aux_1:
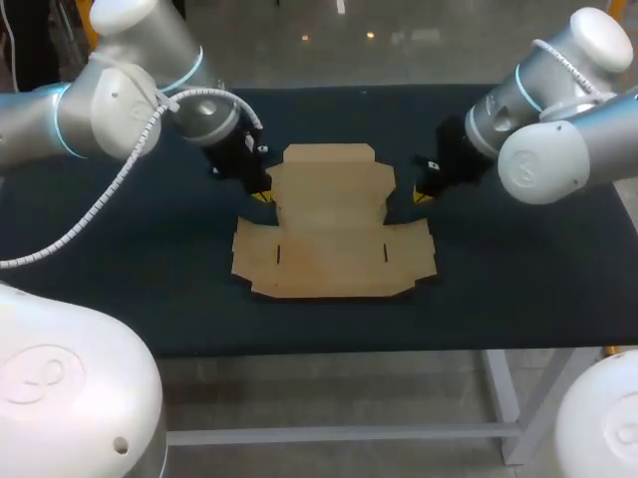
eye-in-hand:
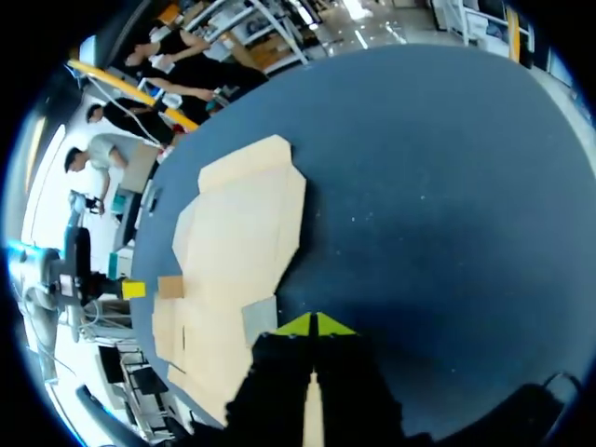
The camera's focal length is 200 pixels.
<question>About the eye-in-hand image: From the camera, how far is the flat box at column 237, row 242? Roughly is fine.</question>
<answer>It's 21 centimetres away.</answer>
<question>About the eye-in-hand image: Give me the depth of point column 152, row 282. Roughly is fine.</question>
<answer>Roughly 35 centimetres.</answer>
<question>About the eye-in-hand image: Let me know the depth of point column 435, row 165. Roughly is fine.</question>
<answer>About 13 centimetres.</answer>
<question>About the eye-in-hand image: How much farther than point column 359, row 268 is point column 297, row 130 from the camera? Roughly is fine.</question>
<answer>The gap is 7 centimetres.</answer>
